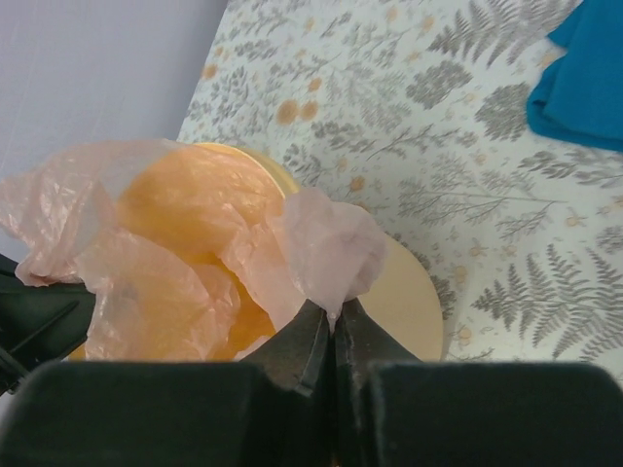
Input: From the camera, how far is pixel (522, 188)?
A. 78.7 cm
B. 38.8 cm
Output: B. 38.8 cm
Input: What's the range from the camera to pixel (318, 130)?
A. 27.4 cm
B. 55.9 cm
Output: B. 55.9 cm
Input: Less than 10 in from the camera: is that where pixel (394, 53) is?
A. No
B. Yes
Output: A. No
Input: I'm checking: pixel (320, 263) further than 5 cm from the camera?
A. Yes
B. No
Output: A. Yes
